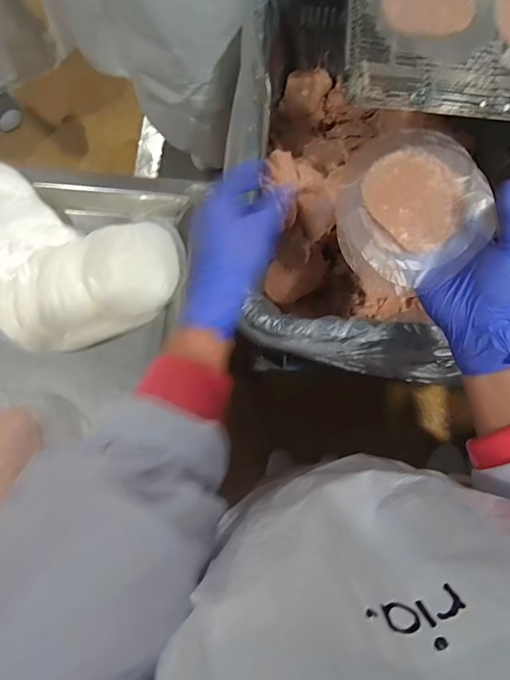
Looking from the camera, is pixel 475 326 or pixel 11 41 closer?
pixel 475 326

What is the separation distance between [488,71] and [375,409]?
0.87 meters

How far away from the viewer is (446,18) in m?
0.38

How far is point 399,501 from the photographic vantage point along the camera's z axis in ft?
0.88

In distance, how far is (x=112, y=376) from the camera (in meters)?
0.52

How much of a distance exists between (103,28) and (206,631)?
888 mm

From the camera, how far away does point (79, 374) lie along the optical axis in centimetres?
50.8

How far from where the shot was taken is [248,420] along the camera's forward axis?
46.86 inches

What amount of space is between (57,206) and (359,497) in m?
0.52

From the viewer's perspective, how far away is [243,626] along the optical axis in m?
0.18

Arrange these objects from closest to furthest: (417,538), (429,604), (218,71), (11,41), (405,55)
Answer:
1. (429,604)
2. (417,538)
3. (405,55)
4. (218,71)
5. (11,41)

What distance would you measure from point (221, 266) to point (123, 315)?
7.49 inches

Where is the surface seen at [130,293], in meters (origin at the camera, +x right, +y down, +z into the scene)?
(-0.146, -0.056, 0.514)

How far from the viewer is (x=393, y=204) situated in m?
0.35

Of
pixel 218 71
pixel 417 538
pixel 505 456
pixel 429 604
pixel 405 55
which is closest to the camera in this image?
pixel 429 604

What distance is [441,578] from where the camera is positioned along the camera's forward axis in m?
0.20

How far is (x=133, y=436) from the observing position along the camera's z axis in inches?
12.88

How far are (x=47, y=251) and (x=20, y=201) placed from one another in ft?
0.26

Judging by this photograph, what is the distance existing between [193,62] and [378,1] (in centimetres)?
41.0

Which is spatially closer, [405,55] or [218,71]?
[405,55]

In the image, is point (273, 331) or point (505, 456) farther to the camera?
point (273, 331)

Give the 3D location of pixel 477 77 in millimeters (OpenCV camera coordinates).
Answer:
(209, -247, 377)

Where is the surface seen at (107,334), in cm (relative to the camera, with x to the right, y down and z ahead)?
(-17.4, -0.8, 52.4)
